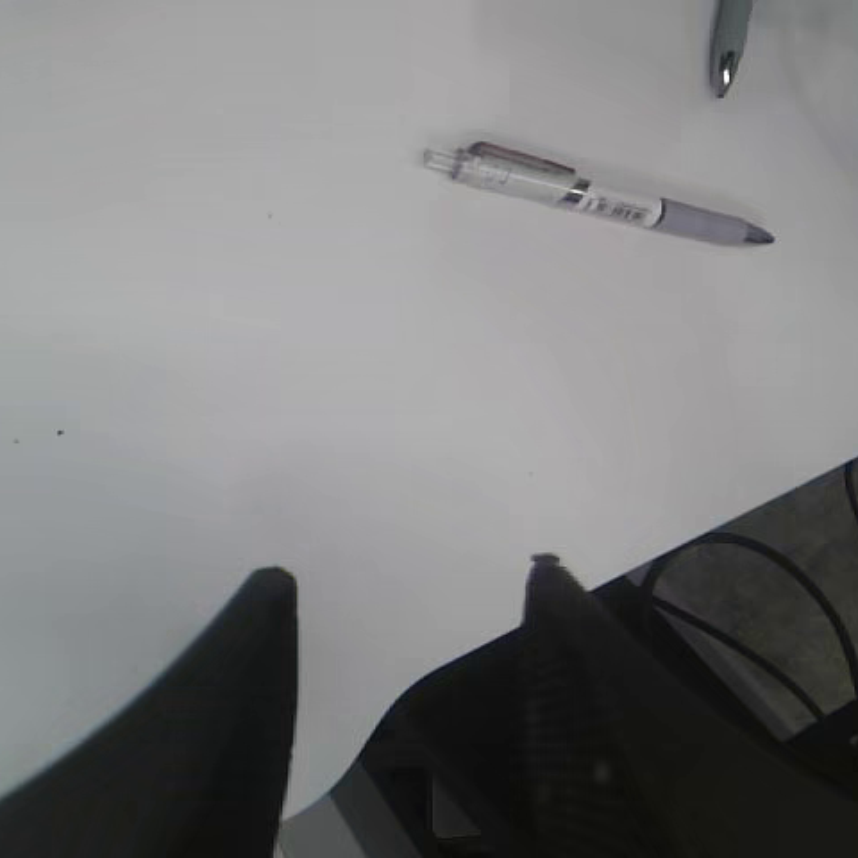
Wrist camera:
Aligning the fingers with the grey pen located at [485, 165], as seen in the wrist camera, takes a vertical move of 1.5in up.
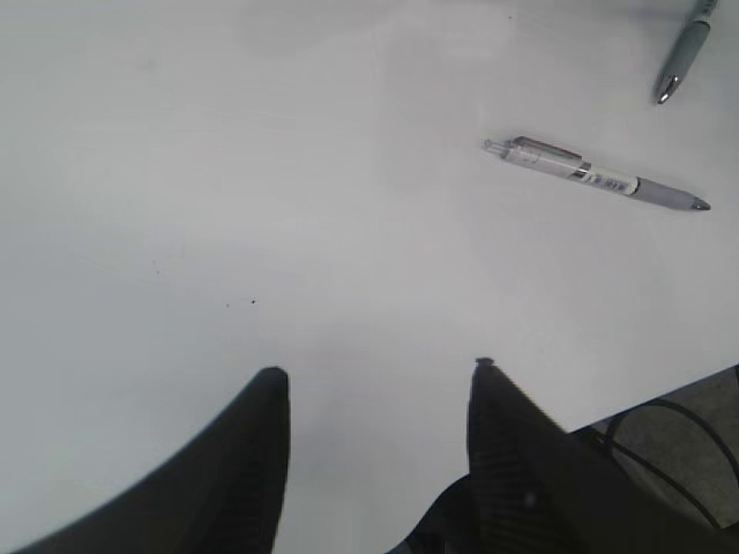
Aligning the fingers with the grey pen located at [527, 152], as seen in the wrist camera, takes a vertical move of 0.5in up.
